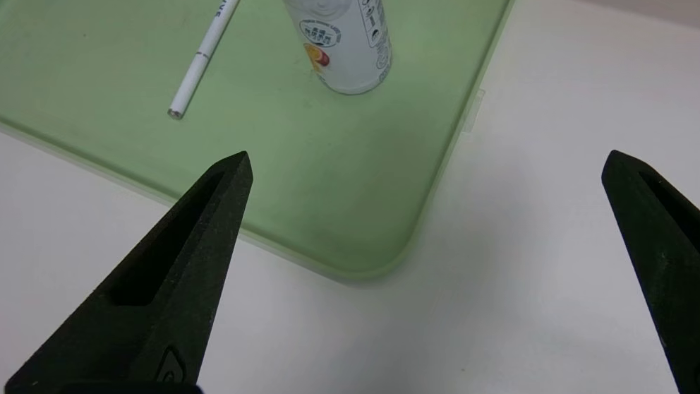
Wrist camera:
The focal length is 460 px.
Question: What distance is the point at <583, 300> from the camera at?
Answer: 233 mm

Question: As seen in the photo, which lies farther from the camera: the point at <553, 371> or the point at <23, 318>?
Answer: the point at <23, 318>

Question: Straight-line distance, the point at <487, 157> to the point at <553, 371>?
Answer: 121 mm

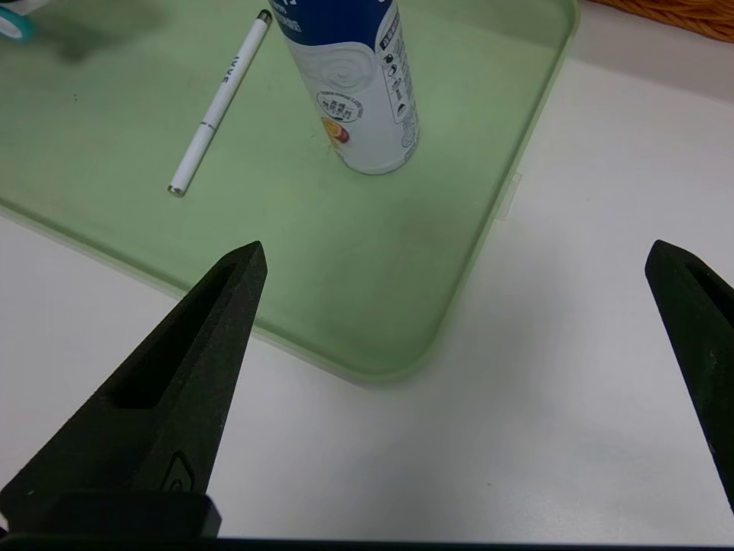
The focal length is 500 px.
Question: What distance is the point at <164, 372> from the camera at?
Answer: 87 mm

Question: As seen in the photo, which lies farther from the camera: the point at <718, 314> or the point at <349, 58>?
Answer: the point at <349, 58>

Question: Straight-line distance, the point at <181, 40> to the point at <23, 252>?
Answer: 170 mm

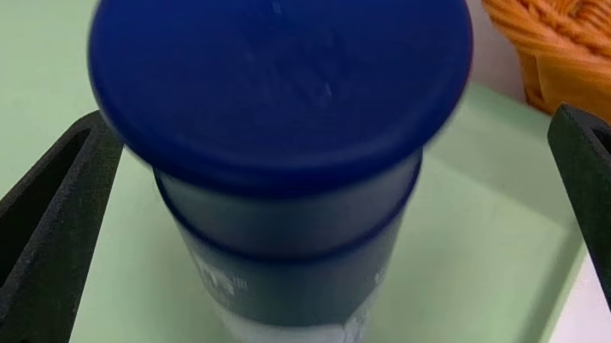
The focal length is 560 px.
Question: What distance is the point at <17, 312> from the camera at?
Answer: 71 mm

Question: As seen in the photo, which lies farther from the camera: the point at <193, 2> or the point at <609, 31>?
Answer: the point at <609, 31>

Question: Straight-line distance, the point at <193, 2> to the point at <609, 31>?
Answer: 280 mm

